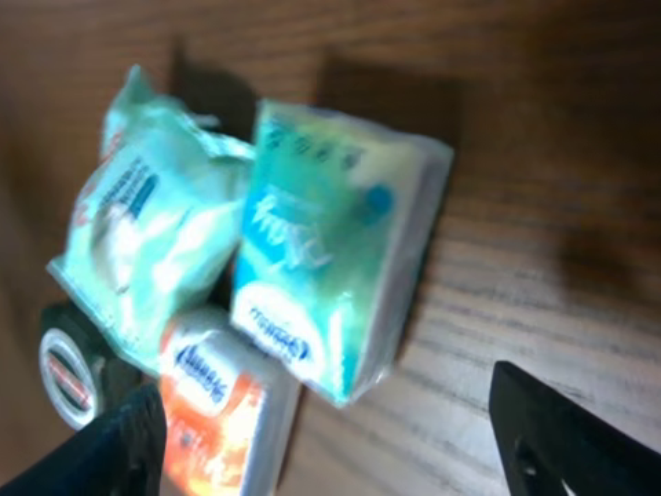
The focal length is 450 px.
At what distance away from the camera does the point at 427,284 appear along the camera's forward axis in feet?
0.441

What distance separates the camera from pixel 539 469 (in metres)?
0.083

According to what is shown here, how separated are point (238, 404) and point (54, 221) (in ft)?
0.625

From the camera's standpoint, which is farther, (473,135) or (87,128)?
(87,128)

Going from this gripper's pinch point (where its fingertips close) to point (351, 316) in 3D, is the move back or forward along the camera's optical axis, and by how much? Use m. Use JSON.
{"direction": "forward", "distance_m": 0.022}

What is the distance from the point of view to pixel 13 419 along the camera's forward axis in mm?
379

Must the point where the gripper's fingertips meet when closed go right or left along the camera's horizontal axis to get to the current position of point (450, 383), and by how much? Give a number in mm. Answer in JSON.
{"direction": "right", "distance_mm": 40}

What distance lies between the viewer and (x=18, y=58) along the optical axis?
253mm

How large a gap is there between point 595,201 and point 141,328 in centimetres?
16.4

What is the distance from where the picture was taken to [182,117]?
0.151 meters

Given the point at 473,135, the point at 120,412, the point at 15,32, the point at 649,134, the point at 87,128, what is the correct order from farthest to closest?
the point at 15,32 > the point at 87,128 > the point at 473,135 > the point at 649,134 > the point at 120,412

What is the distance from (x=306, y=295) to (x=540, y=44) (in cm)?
8.4

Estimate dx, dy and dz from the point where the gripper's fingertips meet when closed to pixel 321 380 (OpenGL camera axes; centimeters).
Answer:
(0.1, -0.3, -3.1)

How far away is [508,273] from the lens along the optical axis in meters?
0.121

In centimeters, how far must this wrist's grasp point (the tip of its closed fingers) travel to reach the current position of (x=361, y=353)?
2.8

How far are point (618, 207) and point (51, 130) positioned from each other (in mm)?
271

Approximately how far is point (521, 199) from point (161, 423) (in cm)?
10.1

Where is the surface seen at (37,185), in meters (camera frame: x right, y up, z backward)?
(-0.182, 0.039, -0.268)

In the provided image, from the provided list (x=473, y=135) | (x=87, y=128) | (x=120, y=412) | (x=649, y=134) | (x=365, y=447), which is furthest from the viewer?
(x=87, y=128)

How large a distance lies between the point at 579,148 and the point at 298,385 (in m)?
0.121

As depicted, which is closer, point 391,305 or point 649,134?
point 649,134

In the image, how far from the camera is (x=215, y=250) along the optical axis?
0.156 meters

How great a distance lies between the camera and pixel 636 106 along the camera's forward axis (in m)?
0.099

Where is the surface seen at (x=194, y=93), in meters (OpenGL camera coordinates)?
(-0.054, 0.061, -0.174)

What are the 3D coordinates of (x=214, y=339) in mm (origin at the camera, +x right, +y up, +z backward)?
(-43, -34, -164)

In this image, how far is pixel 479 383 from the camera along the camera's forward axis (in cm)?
13.1

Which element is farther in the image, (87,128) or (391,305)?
(87,128)
